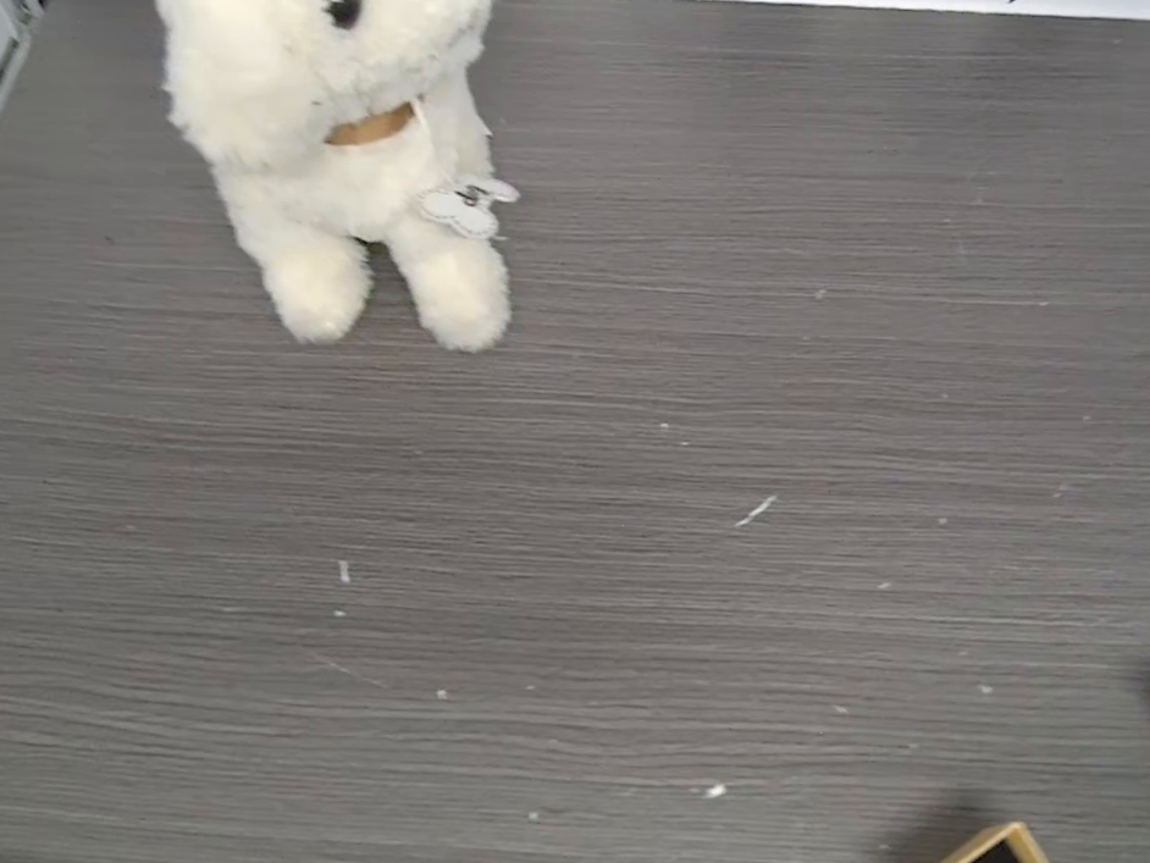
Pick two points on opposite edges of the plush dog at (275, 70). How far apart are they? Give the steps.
Actual size ≈ 10.6 cm
Opposite edges: (166, 77), (474, 60)
Size in pixels = √((474 - 166)² + (77 - 60)²) = 308 px
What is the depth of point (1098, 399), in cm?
39.8
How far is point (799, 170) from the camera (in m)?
0.465
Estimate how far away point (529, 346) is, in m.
0.412
